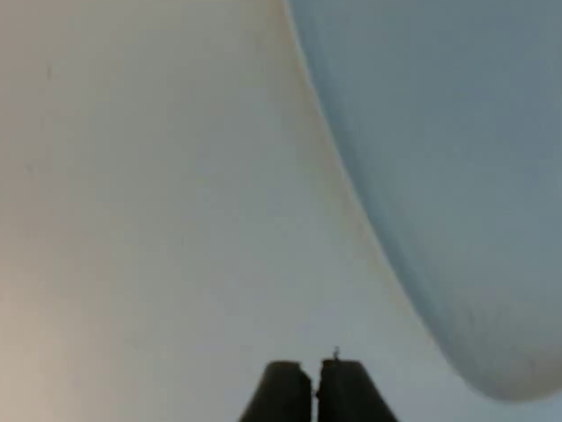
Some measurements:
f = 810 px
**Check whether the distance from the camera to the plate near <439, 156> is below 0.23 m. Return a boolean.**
False

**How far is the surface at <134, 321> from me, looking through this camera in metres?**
0.320

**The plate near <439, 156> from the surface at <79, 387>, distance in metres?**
0.172

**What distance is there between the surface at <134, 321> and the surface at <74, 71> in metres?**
0.099

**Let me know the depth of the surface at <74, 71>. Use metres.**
0.309

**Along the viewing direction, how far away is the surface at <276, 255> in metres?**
0.327

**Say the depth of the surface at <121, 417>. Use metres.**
0.321

